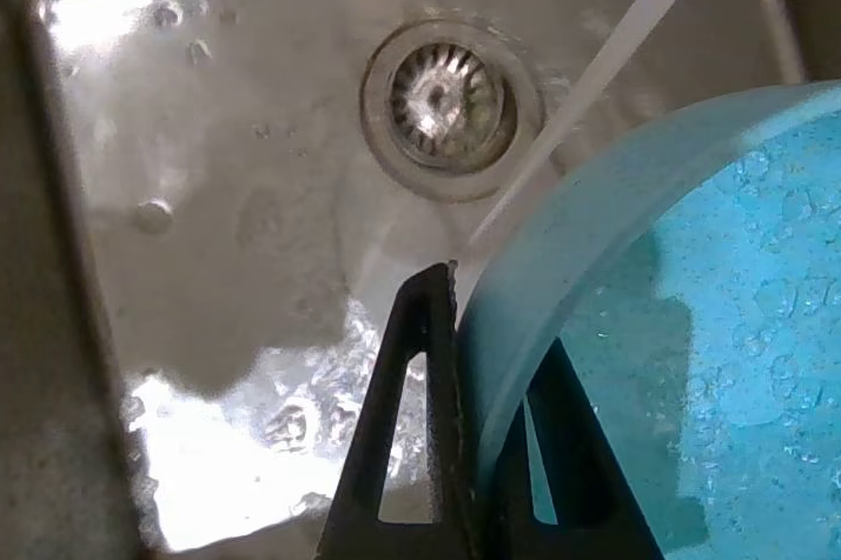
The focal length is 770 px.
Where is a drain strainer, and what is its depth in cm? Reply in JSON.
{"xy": [448, 86], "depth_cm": 47.2}
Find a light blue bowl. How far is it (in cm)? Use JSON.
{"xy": [825, 272], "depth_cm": 14.9}
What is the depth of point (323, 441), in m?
0.441
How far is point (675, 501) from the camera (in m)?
0.162
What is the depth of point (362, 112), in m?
0.461
